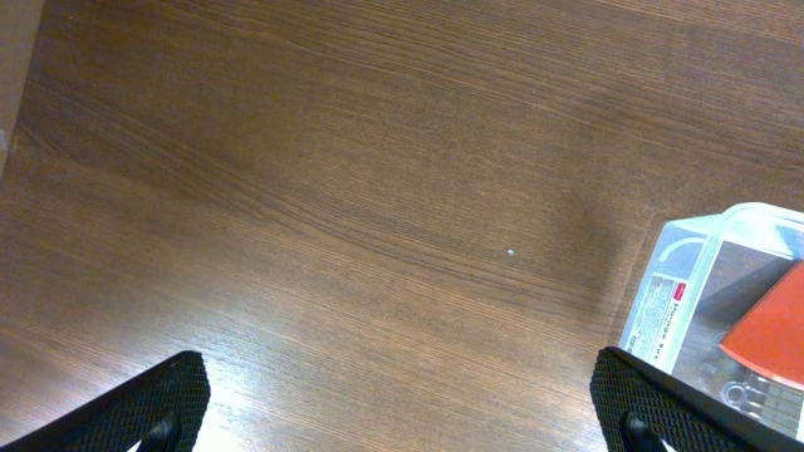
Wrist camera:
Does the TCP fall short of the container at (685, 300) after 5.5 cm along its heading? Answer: Yep
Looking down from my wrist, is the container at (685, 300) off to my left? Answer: Nope
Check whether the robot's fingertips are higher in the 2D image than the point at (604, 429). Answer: Yep
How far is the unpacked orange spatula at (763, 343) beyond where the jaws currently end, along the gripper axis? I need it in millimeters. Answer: About 170 mm
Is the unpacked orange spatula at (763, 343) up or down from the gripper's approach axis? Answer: Down
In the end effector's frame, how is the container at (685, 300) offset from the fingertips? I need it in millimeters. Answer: 175 mm right, 79 mm down, 135 mm forward
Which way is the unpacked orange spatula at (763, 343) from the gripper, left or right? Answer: Right
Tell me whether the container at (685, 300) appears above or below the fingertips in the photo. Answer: Above
